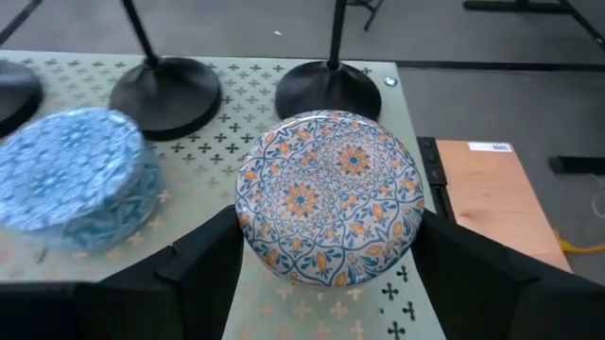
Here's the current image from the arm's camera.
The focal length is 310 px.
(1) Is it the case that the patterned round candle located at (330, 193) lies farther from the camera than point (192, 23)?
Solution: no
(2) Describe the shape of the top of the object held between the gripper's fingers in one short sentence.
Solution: Its top is round.
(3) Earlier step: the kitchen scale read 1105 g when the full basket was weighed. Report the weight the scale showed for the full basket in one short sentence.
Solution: The scale showed 1105 g for the full basket.
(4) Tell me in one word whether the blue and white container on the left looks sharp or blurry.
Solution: Blurry
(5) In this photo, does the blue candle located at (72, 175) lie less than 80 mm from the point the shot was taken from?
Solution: no
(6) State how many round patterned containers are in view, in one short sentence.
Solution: There are two round patterned containers in view.
